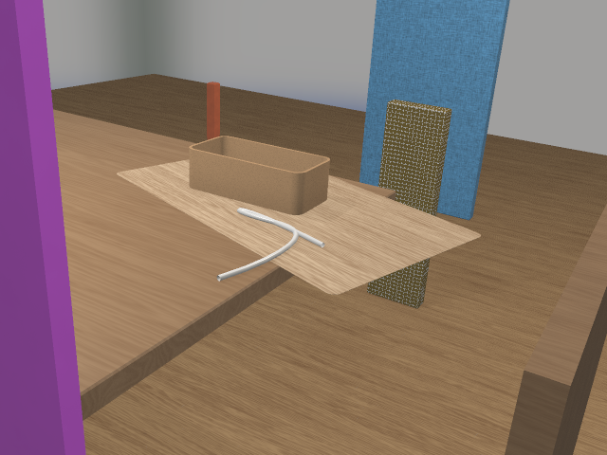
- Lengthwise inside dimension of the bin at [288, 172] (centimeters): 20.1
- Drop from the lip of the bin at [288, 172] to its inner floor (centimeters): 6.0
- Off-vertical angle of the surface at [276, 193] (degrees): 0
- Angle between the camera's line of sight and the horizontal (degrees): 23
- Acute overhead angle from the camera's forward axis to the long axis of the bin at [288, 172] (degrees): 62
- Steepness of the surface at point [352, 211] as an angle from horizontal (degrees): 0
